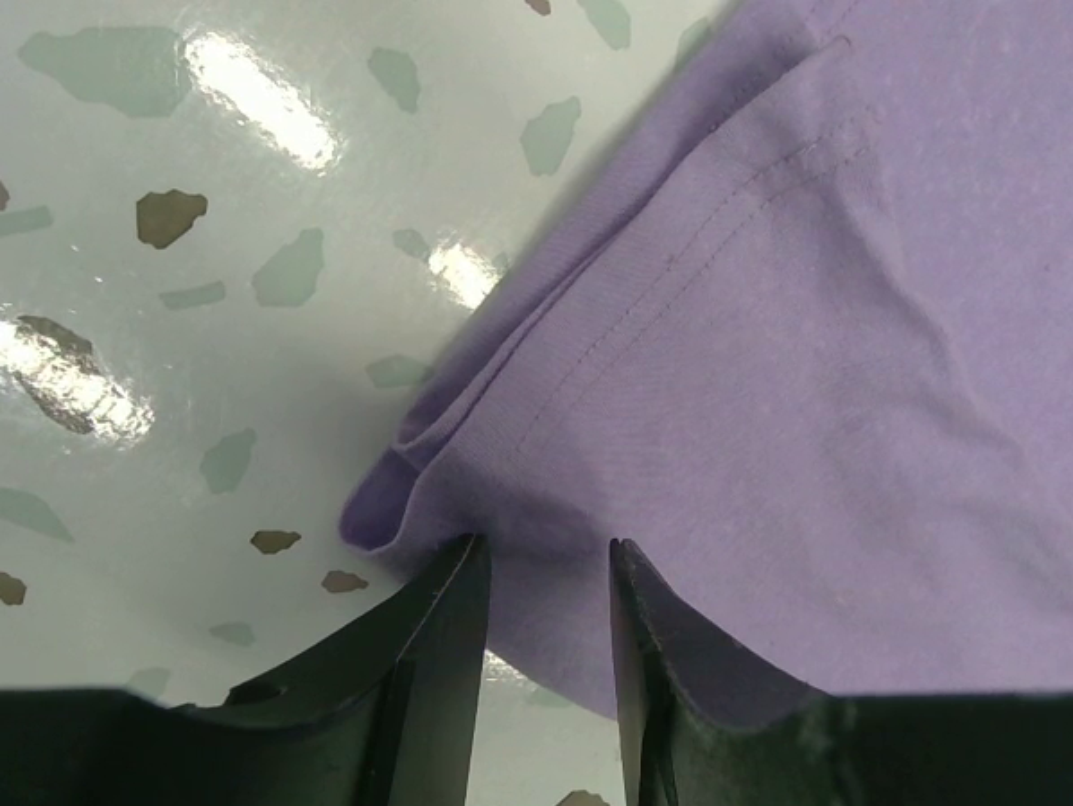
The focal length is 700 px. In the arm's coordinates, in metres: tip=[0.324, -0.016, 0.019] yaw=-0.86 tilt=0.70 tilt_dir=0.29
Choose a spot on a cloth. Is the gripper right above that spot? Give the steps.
Cloth: at (822, 350)
Where the gripper would land: (537, 539)
Gap right in the picture ≈ 0.069 m
Gap up in the picture ≈ 0.040 m
Picture right, in the arm's axes = (cos(yaw), sin(yaw)) = (cos(-0.86), sin(-0.86)) = (0.652, -0.758)
Picture up, in the arm's axes = (-sin(yaw), cos(yaw)) = (0.758, 0.652)
Move = gap right × picture right + gap up × picture up = 0.069 × (0.652, -0.758) + 0.040 × (0.758, 0.652) = (0.075, -0.026) m
New position = tip + move = (0.324, -0.016) + (0.075, -0.026) = (0.399, -0.042) m
Length of the move = √(0.075² + (-0.026)²) = 0.079 m
Lined up (within 0.02 m)? 0.079 ≥ 0.02, so no
